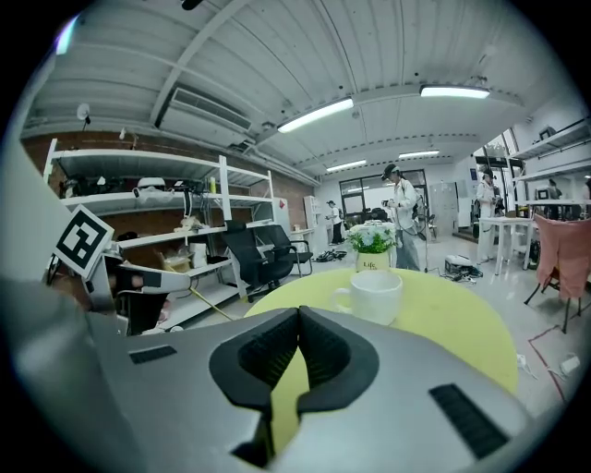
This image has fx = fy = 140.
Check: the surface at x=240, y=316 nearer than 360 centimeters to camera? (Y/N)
Y
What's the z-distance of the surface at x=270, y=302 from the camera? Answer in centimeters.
about 40.1 centimeters
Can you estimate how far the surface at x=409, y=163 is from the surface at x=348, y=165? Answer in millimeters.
about 2729 millimeters
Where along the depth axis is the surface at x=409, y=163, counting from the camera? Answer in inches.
about 169.1 inches
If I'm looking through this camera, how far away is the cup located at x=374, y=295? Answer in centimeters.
about 22.0 centimeters
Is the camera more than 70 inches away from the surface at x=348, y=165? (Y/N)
Y
